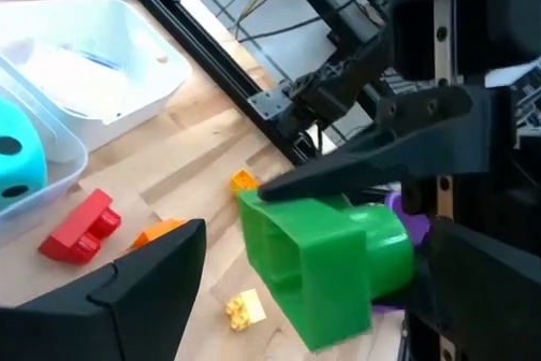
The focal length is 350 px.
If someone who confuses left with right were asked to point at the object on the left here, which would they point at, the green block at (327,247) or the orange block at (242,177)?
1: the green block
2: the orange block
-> 1
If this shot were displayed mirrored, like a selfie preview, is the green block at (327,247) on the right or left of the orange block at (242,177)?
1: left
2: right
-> 1
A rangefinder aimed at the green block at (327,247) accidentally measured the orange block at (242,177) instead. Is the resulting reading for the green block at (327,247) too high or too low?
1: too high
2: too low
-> 1
